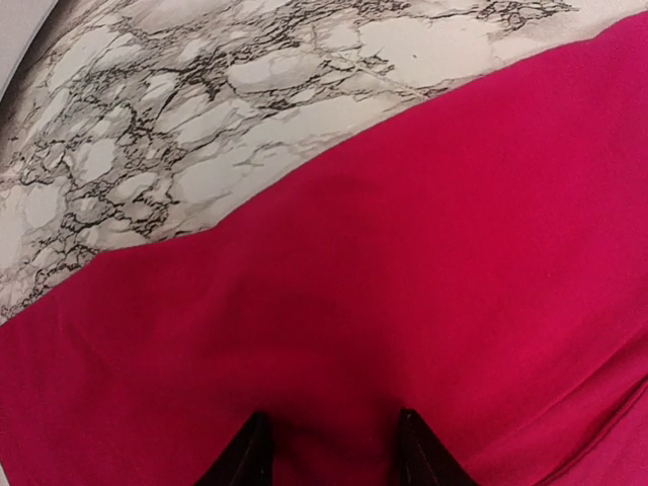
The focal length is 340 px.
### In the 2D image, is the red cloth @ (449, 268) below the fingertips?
No.

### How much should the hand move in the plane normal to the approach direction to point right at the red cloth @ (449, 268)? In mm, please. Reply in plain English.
It's 34 mm to the right and 41 mm up.

